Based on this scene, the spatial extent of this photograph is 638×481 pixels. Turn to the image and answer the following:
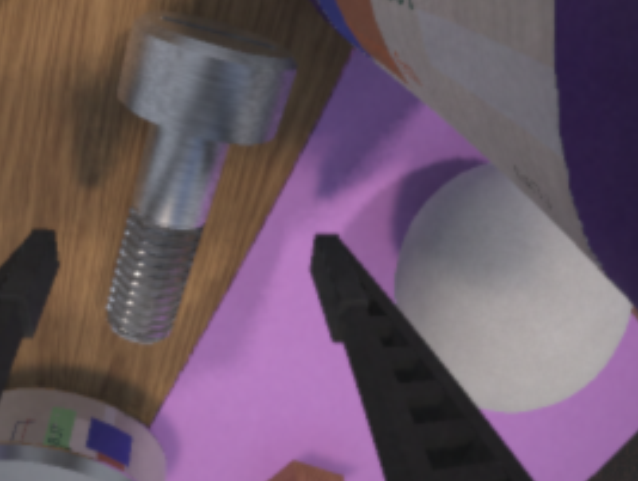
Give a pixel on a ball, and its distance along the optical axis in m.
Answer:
(505, 295), 0.116 m

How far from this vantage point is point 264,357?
0.616ft

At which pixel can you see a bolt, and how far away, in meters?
[178, 163], 0.118 meters

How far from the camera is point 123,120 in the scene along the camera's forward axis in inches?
5.46

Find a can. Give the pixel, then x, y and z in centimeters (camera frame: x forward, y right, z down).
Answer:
[68, 479], at (15.8, -7.8, 8.1)

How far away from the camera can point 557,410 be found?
0.241 m

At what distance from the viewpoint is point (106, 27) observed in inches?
4.92

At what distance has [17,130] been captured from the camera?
133 mm
